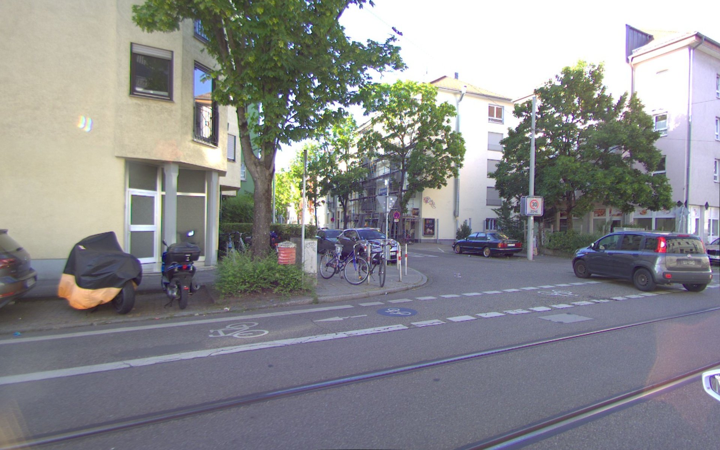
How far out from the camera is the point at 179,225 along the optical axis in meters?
12.1

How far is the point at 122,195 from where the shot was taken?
10.7 m

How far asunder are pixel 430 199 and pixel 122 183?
28.4 metres

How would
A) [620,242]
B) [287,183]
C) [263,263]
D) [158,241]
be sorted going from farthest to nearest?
1. [287,183]
2. [158,241]
3. [620,242]
4. [263,263]

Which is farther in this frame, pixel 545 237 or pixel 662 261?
pixel 545 237

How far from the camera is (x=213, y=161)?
10865 mm

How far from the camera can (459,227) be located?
30.6m

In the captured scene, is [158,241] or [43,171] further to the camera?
[158,241]

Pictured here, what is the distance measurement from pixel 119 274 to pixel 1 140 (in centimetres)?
521

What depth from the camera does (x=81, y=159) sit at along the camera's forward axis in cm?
889

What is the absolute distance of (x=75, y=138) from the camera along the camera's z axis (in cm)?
882

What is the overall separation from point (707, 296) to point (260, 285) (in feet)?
33.4

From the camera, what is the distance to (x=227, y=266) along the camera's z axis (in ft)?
24.3

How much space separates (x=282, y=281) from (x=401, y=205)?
26208mm

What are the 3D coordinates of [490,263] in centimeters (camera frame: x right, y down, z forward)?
(517, 139, 1491)

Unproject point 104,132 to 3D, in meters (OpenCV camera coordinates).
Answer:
(-6.36, -2.24, 9.08)

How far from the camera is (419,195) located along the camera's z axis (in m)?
35.4

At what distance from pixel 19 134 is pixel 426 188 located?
3053 centimetres

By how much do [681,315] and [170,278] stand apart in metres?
9.01

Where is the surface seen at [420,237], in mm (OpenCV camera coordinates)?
(5510, 950, 35306)

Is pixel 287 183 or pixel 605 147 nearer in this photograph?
pixel 605 147

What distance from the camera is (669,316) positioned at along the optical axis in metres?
6.48

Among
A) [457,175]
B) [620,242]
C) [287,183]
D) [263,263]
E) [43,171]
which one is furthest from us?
[287,183]
